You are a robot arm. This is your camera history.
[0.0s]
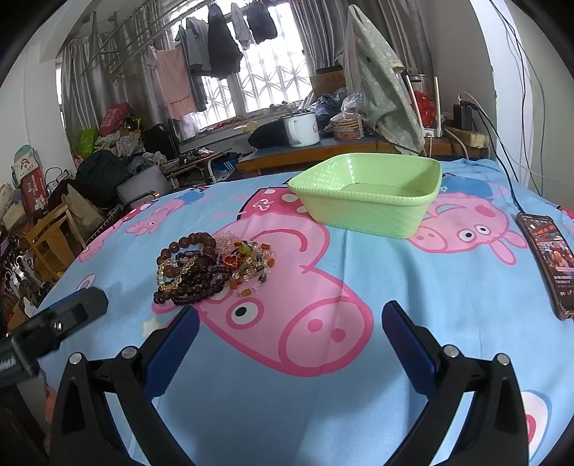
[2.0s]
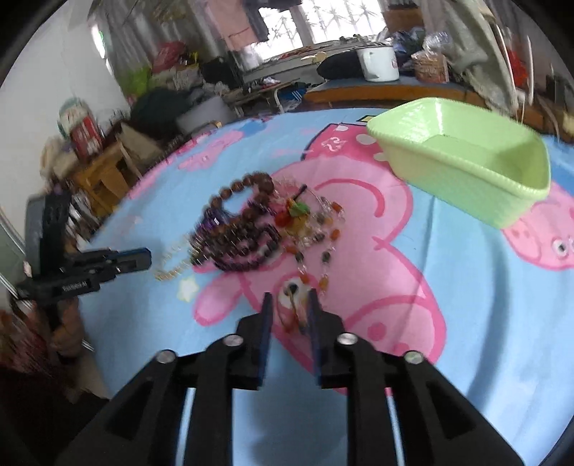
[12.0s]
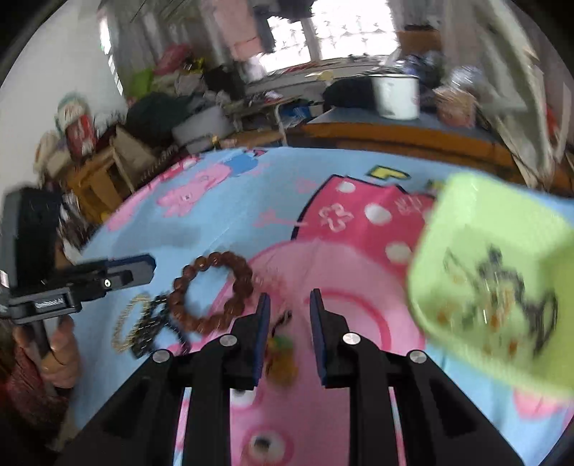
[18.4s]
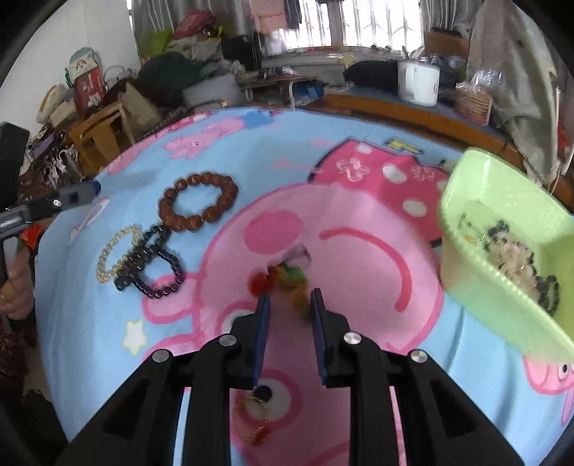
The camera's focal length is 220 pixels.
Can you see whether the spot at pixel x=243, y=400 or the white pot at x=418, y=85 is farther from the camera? the white pot at x=418, y=85
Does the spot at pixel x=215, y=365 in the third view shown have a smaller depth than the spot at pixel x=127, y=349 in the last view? yep
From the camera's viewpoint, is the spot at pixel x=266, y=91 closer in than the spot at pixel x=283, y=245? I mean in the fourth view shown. nope
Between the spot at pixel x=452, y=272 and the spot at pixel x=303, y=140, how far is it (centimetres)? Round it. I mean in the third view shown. 38 centimeters
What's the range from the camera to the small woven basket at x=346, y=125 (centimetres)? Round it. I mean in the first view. 48 centimeters
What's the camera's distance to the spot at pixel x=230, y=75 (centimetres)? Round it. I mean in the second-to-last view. 157 centimeters
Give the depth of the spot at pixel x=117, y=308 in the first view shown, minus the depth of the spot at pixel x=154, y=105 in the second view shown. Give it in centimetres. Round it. -96 centimeters
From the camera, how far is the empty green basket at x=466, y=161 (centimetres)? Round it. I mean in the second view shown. 10 centimeters
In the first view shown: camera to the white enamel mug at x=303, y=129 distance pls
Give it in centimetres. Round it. 49 centimeters
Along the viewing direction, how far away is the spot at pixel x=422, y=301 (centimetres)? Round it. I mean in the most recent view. 11 centimeters
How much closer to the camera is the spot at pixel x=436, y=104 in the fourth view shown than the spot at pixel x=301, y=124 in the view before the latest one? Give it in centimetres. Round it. 132 centimeters
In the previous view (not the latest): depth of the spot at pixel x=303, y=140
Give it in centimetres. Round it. 42 centimeters
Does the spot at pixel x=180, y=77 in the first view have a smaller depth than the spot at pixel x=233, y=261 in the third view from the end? nope
